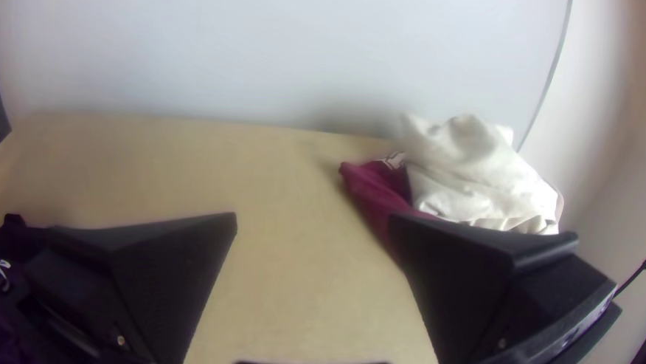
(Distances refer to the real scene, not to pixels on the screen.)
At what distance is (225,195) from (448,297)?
0.280 metres

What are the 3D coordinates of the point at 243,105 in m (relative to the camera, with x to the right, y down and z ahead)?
(-0.176, -0.168, 0.525)

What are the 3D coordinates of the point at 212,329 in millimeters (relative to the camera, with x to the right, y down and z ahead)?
(-94, 131, 178)

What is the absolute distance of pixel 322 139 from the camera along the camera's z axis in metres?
0.415

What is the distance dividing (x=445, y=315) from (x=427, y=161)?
0.252 m

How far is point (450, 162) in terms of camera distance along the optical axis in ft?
0.884

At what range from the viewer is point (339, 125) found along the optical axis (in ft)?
1.838

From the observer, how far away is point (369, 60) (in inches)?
18.08

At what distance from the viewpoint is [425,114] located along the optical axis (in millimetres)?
537

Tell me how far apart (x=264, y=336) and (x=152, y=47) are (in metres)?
0.586

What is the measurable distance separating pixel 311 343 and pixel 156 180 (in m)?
0.275

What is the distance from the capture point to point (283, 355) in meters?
0.174

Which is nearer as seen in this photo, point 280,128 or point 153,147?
point 153,147

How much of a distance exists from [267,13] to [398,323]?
51.6 centimetres

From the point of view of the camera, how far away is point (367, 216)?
297mm

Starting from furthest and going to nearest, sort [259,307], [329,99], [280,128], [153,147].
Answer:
[329,99] > [280,128] > [153,147] > [259,307]

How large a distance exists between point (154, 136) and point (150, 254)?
401 millimetres

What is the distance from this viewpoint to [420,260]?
83 mm

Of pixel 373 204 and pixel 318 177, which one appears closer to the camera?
pixel 373 204

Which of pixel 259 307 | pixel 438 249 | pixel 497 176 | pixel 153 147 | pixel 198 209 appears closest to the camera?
pixel 438 249

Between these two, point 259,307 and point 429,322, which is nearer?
point 429,322

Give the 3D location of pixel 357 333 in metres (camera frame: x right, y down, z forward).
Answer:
(0.031, 0.137, 0.197)

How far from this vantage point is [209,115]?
21.20 inches
